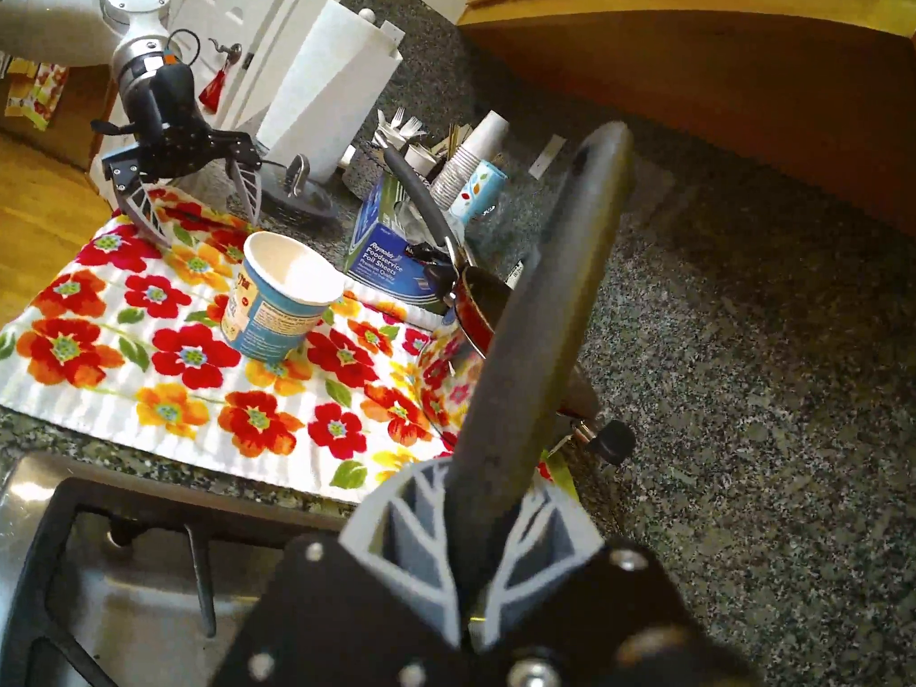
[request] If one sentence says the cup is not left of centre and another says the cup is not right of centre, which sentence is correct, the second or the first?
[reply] The second
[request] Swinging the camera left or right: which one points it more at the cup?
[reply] Left
